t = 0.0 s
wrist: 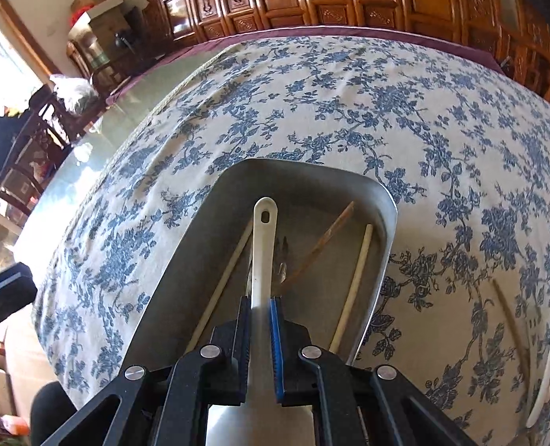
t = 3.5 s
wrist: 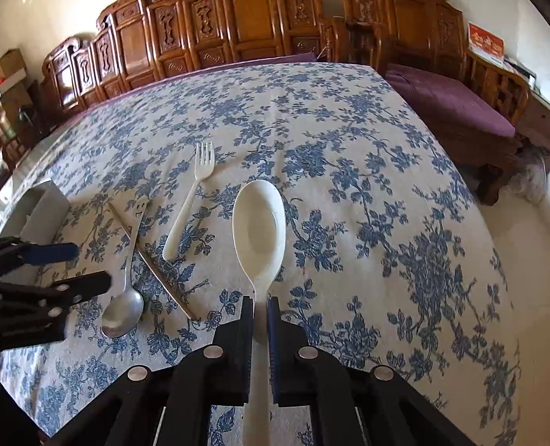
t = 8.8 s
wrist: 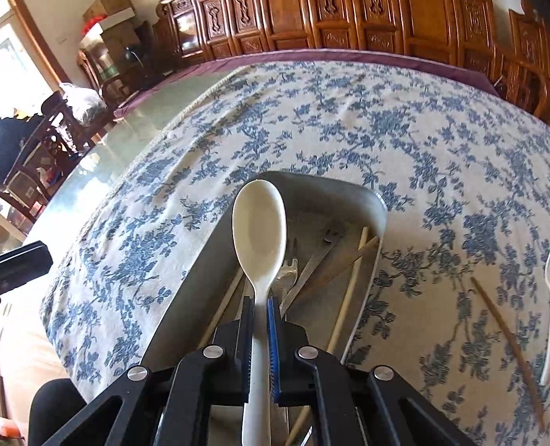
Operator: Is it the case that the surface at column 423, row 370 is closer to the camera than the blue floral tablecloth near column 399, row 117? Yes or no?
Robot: yes
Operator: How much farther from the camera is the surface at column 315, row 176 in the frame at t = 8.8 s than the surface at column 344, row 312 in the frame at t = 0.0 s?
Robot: 46mm
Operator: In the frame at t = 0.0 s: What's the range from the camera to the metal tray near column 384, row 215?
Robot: 145mm
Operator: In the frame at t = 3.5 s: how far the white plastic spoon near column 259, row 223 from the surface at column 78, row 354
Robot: 201mm
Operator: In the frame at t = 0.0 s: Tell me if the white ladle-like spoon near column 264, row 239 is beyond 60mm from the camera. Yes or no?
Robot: yes
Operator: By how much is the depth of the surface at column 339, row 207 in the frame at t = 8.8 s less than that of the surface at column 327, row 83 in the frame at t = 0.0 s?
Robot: 98mm
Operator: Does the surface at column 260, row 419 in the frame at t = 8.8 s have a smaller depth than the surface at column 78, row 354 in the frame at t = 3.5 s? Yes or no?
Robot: yes
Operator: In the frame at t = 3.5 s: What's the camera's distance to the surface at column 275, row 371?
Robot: 69mm
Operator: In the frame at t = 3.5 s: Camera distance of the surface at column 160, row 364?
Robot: 138mm
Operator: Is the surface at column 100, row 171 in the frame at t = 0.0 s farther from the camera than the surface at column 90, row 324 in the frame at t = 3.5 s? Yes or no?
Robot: yes
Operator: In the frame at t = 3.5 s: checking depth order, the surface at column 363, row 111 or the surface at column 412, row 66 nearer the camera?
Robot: the surface at column 363, row 111
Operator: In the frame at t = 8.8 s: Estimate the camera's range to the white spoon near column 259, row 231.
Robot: 140mm
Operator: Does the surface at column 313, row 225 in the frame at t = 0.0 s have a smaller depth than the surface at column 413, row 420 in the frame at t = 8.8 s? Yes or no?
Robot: no
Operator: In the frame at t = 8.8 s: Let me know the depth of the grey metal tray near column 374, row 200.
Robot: 174mm
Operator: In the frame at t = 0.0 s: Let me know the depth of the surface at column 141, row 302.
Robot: 193mm
